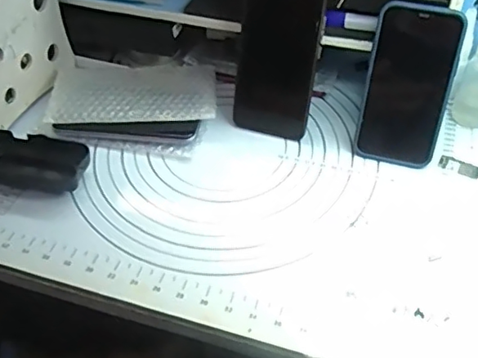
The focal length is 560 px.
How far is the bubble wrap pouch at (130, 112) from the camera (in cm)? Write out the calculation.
Edge pixels: (45, 111), (216, 113)
Real size ≈ 18.0 cm
Apparent size = √((216 - 45)² + (113 - 111)²) = 171 px
Depth = focal length × real size / apparent size = 560 × 18.0 / 171 = 58.9 cm
